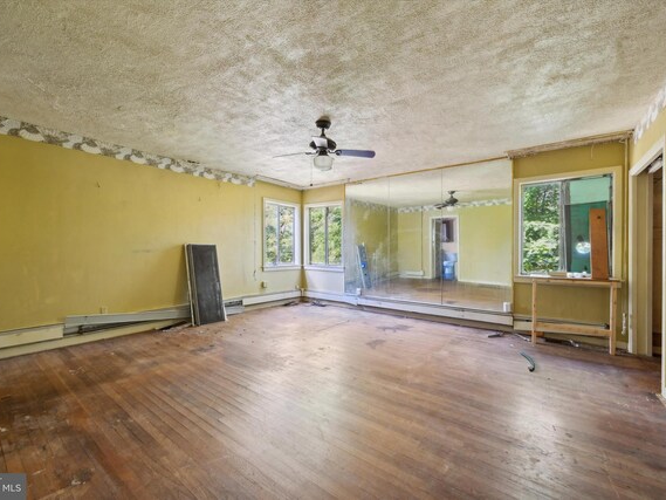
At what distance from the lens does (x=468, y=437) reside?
2.18 metres

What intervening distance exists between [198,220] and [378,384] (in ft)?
14.8

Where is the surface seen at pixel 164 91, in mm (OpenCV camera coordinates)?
(-1724, -1608, 2989)

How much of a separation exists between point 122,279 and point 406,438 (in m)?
4.68

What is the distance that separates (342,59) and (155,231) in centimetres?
426

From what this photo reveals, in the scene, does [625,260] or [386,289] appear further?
[386,289]

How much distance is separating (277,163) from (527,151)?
4111 millimetres

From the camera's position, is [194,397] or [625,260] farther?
[625,260]

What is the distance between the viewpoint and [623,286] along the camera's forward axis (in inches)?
169

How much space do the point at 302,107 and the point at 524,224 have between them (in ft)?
13.2

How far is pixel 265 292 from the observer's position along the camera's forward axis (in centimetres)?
691

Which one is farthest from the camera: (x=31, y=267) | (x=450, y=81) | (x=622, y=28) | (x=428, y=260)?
(x=428, y=260)

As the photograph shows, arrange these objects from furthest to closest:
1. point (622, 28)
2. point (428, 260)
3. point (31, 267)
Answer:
point (428, 260) > point (31, 267) > point (622, 28)

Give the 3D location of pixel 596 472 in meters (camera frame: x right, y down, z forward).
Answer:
(1.56, 1.33, 1.88)

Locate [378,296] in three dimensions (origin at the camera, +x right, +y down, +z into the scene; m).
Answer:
(0.97, 1.02, 6.63)

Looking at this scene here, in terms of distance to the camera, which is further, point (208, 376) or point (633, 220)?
point (633, 220)

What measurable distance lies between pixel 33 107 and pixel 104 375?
10.2 feet

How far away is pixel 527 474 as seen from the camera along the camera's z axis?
1.84m

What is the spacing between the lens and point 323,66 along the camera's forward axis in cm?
259

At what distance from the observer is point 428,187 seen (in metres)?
6.40

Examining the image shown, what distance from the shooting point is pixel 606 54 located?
2506 millimetres

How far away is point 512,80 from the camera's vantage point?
9.41ft

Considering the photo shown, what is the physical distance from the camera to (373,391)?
286cm
